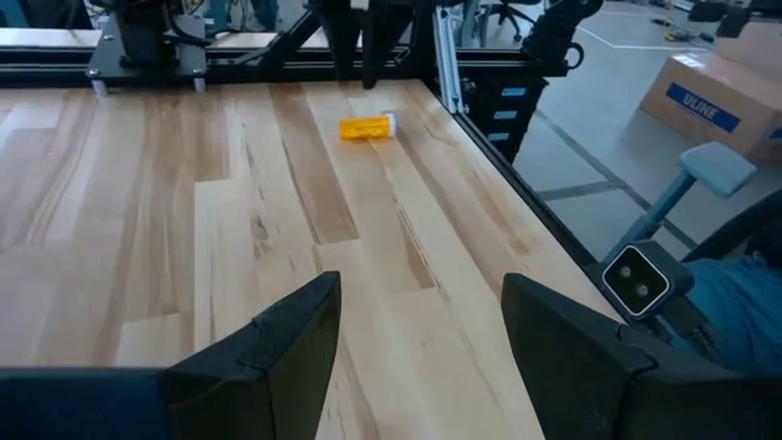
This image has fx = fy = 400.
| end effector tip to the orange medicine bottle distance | 37 centimetres. |
